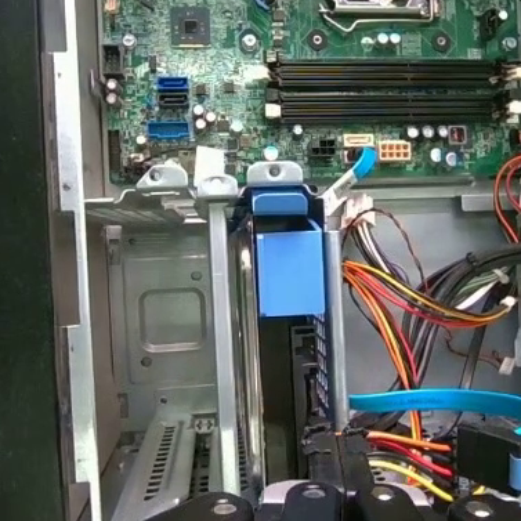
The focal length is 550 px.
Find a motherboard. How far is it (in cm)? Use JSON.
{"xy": [304, 35], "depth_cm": 31.8}
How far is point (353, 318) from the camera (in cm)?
33.3
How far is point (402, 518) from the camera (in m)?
0.103
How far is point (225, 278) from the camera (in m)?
0.173
